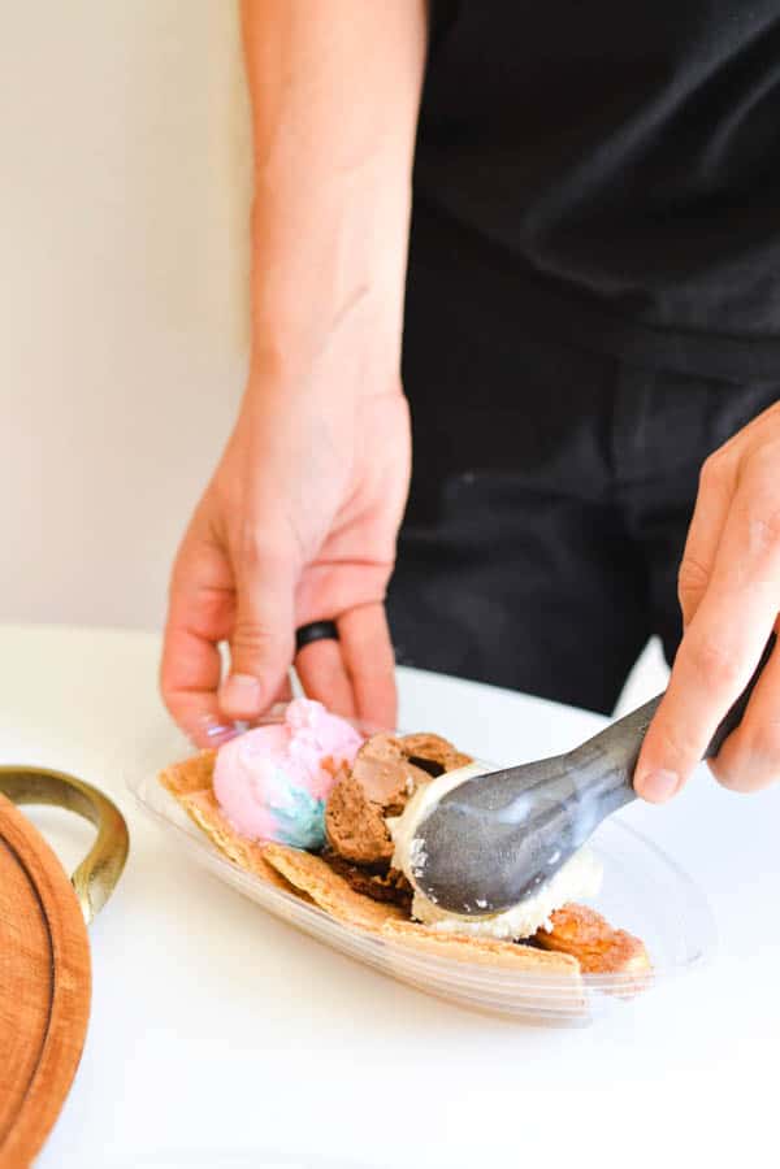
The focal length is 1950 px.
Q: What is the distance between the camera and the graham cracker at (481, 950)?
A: 68.5 centimetres
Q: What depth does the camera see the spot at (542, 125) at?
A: 93.5 centimetres
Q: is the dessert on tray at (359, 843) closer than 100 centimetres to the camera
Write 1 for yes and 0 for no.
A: 1
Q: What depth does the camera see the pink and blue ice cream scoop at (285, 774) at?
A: 77.2 centimetres
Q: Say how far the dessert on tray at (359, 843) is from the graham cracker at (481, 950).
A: 7.8 centimetres
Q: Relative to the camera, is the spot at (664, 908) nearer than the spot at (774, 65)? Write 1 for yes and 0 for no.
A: 1
